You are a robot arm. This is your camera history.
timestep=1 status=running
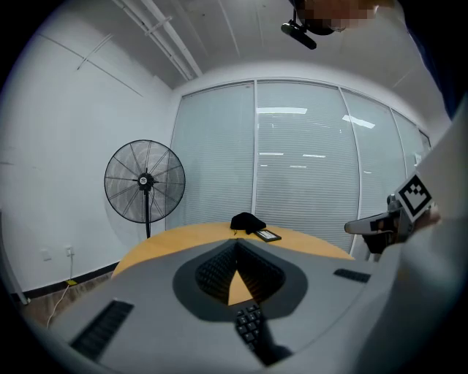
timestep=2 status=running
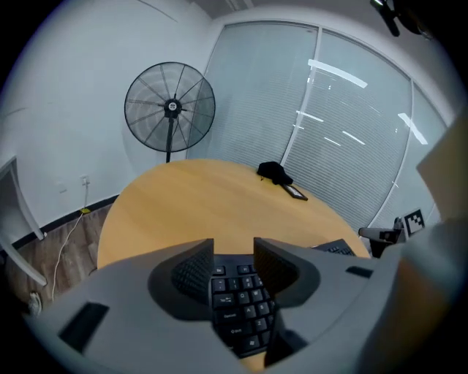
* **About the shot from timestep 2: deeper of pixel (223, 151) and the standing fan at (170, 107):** pixel (223, 151)
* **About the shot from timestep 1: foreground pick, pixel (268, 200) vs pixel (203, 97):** pixel (268, 200)
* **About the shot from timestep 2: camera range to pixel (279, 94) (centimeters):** 71
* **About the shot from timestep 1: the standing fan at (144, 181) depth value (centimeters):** 83
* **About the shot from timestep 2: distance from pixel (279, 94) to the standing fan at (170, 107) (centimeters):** 90
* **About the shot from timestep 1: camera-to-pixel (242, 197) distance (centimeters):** 101
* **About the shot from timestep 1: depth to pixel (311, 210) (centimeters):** 86
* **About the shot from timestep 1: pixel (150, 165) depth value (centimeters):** 87
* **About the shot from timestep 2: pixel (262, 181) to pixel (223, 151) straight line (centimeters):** 62
